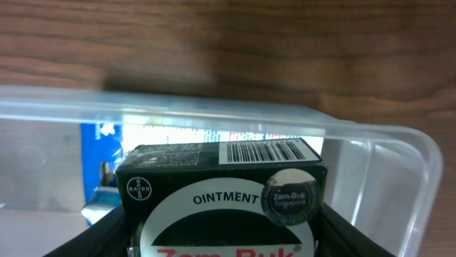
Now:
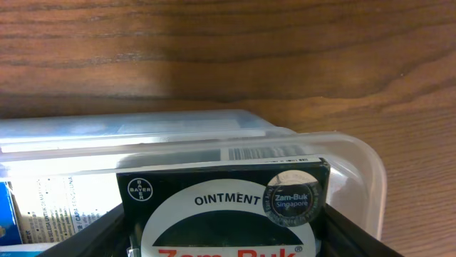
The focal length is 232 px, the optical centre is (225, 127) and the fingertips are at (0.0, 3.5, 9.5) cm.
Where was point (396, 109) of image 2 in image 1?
[441, 115]
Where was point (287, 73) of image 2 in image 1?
[346, 73]
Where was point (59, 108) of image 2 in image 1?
[153, 85]
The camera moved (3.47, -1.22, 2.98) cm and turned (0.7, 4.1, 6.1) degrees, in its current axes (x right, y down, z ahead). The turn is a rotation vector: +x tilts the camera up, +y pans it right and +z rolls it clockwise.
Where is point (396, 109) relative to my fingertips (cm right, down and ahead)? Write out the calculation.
In image 1: (441, 115)
Lens distortion: small
Without the rotation = (441, 115) rotated by (-0.7, -4.1, -6.1) degrees = (410, 98)
Shift in x = 410 − 396 = 14 px
Pixels from centre = 410 − 225 = 185 px
Depth = (focal length × move right − pixels from centre × move ahead) ÷ shift = (232 × 3.47 − 185 × 2.98) ÷ 14 = (805.04 − 551.3) ÷ 14 = 253.74 ÷ 14 = 18.1 cm
Right of the camera ≈ 13.5 cm
Down from the camera ≈ -1.4 cm
From the fingertips = (right, down, depth) − fingertips = (13.5, -1.4, 18.1) − (0.0, 3.5, 9.5) = (13.5, -4.9, 8.6) cm
Would the fingertips close on that exact spot? no
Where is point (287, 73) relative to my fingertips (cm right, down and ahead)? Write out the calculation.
In image 1: (346, 73)
Lens distortion: small
Without the rotation = (346, 73) rotated by (-0.7, -4.1, -6.1) degrees = (319, 66)
Shift in x = 319 − 287 = 32 px
Pixels from centre = 319 − 225 = 94 px
Depth = (focal length × move right − pixels from centre × move ahead) ÷ shift = (232 × 3.47 − 94 × 2.98) ÷ 32 = (805.04 − 280.12) ÷ 32 = 524.92 ÷ 32 = 16.4 cm
Right of the camera = (x − centre x) × depth ÷ focal length = (287 − 225) × 16.4 ÷ 232 = 4.4 cm
Down from the camera = (y − centre y) × depth ÷ focal length = (73 − 127) × 16.4 ÷ 232 = -3.8 cm
From the fingertips = (right, down, depth) − fingertips = (4.4, -3.8, 16.4) − (0.0, 3.5, 9.5) = (4.4, -7.3, 6.9) cm
Would the fingertips close on that exact spot? no
